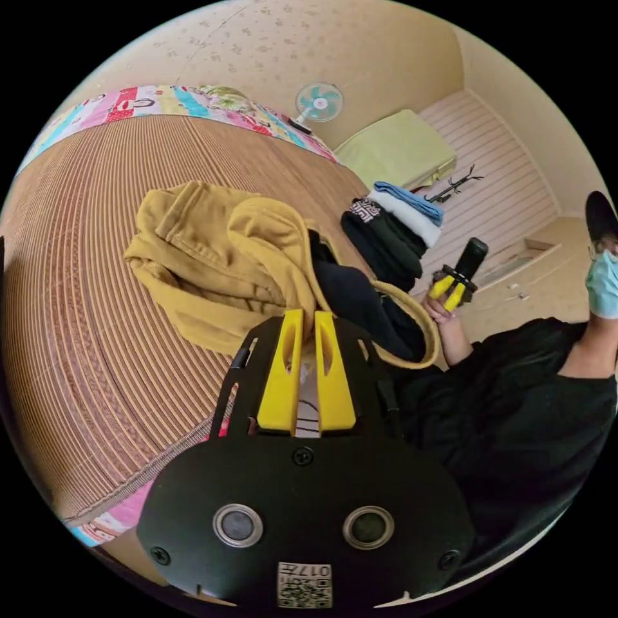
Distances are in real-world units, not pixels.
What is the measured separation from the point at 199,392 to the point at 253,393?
147 millimetres

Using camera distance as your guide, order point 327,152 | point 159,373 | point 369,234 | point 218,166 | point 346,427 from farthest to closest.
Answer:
point 327,152, point 369,234, point 218,166, point 159,373, point 346,427

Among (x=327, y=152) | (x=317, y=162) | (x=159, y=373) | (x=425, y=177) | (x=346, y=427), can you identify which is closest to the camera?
(x=346, y=427)

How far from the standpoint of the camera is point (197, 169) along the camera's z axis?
10.71 inches

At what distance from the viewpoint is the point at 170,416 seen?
0.455 feet

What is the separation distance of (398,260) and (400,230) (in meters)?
0.240

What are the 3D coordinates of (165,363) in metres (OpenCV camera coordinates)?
(-0.158, 0.052, 0.153)

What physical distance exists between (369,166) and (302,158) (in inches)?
66.63

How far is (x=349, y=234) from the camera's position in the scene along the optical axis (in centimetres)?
58.7

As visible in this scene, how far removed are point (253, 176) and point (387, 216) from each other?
566mm

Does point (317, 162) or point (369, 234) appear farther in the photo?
point (317, 162)

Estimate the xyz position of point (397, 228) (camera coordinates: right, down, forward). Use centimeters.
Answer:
(38.1, -38.5, 70.4)

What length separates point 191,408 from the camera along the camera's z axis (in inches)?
6.06

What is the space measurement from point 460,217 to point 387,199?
7.681 ft

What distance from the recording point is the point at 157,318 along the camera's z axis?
161mm

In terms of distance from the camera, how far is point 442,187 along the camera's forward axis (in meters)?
1.728

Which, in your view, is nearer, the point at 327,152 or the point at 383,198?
the point at 383,198

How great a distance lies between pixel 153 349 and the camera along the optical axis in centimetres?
14.9

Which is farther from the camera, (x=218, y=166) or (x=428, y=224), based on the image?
(x=428, y=224)

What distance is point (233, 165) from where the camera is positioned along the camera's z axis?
1.163 ft

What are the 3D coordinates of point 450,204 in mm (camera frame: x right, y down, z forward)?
(1980, -1570, 1843)

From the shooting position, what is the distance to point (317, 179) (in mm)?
677

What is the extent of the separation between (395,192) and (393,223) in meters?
0.141
